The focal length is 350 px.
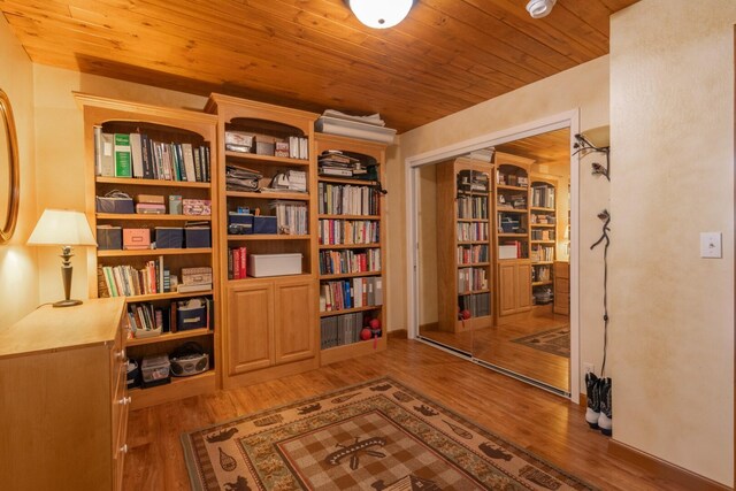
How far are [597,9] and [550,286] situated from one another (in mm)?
2038

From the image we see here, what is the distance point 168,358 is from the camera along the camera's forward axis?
8.70 ft

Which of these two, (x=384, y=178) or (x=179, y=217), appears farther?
(x=384, y=178)

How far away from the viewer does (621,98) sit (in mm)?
1826

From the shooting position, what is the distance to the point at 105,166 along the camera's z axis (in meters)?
2.38

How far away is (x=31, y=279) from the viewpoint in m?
2.22

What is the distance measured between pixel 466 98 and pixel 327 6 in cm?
166

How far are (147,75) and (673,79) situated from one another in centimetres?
326

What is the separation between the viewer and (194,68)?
8.16 ft

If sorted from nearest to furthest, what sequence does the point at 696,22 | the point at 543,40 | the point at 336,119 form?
the point at 696,22, the point at 543,40, the point at 336,119

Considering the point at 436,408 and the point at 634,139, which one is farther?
the point at 436,408

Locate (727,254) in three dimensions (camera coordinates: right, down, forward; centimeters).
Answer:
(156, 4, 150)

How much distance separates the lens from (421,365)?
3.23 meters

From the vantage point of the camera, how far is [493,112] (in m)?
3.08

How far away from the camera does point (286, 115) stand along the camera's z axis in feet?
9.71

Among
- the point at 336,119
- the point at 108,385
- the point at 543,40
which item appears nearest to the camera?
the point at 108,385

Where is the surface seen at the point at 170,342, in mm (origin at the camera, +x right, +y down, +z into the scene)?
(-1599, 783, 2809)

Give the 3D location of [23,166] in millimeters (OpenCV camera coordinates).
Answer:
(-2118, -488, 2131)

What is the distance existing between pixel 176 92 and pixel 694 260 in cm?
359

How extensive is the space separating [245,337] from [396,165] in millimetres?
2542

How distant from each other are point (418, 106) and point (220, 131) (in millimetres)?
1763

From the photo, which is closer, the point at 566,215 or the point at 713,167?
the point at 713,167

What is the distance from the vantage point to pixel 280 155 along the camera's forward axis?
3.01m
